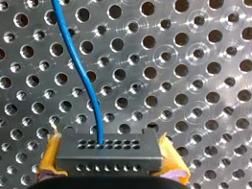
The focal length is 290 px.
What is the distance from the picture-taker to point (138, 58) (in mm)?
192

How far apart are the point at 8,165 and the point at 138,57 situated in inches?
5.13

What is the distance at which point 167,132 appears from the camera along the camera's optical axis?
20.7 centimetres

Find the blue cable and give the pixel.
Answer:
(75, 58)

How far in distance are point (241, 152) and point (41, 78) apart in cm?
15.1

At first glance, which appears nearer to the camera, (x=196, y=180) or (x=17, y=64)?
(x=17, y=64)

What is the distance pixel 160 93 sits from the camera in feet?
0.647

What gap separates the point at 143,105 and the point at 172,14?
6.2 centimetres

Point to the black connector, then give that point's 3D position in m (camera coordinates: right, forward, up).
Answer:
(109, 150), at (-0.007, 0.122, -0.024)

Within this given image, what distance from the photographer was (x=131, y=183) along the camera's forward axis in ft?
0.288

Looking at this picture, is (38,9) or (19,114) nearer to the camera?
(38,9)

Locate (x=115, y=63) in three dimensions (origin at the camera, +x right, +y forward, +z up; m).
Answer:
(-0.007, 0.191, 0.020)

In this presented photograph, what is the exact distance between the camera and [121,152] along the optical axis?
12.0cm

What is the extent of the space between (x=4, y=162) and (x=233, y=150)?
0.171 meters

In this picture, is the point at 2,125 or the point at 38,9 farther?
the point at 2,125

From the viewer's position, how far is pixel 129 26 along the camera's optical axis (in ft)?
0.609

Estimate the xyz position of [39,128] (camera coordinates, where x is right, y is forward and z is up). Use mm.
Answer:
(-63, 207, -25)

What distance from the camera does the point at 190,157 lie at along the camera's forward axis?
21.3 cm

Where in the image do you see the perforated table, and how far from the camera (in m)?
[211, 78], 0.194 m

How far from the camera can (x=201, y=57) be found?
18.9 cm
